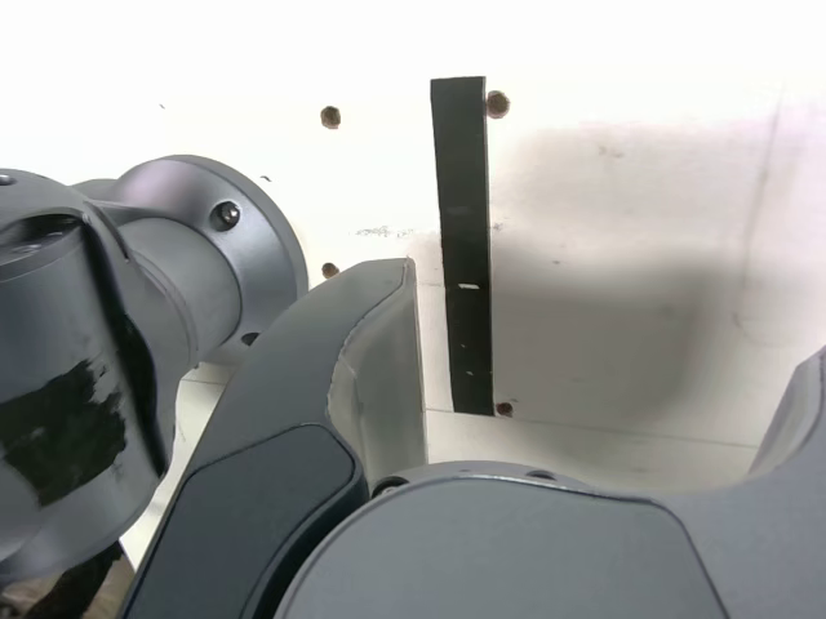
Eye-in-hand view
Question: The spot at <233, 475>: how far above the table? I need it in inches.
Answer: ~5.9 inches

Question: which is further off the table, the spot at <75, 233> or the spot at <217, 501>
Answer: the spot at <217, 501>

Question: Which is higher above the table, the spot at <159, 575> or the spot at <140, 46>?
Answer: the spot at <159, 575>

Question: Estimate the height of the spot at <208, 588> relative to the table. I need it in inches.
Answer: ~6.5 inches

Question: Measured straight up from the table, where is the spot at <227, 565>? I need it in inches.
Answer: ~6.4 inches

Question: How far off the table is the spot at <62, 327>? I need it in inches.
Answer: ~4.1 inches

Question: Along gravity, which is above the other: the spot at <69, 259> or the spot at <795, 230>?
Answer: the spot at <69, 259>

